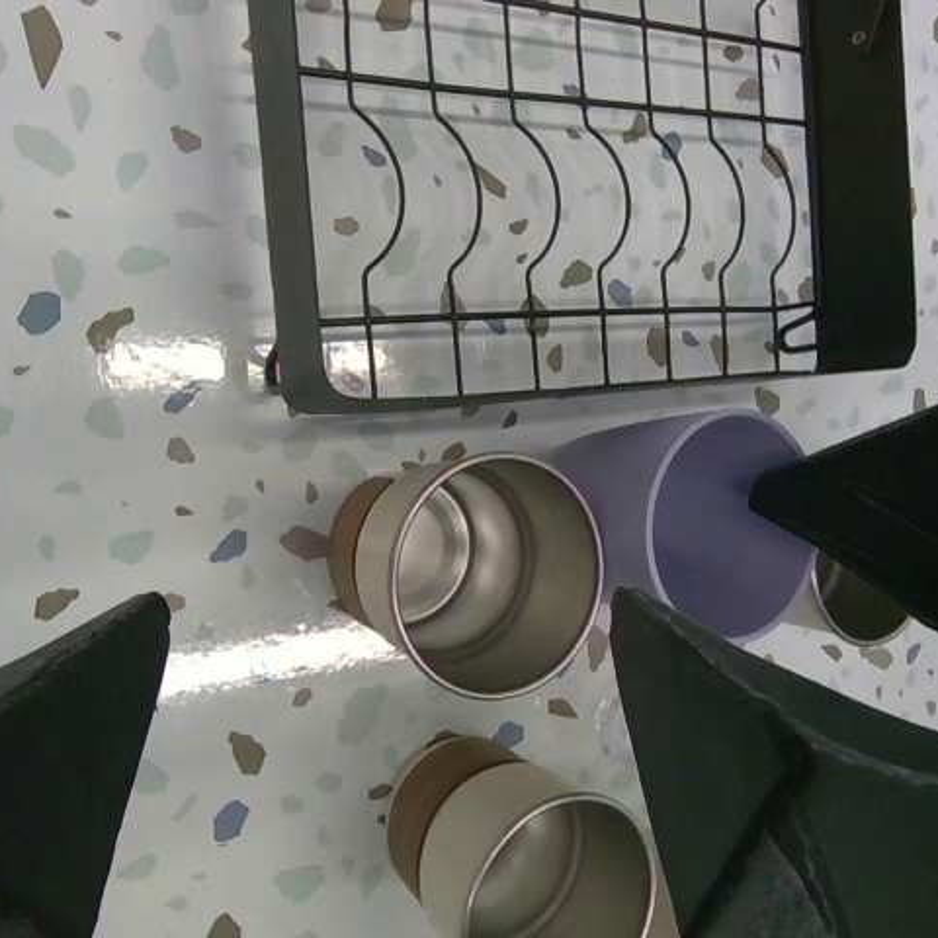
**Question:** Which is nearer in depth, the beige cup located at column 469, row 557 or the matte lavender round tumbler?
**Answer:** matte lavender round tumbler

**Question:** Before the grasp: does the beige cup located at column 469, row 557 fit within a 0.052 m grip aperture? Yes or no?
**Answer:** No.

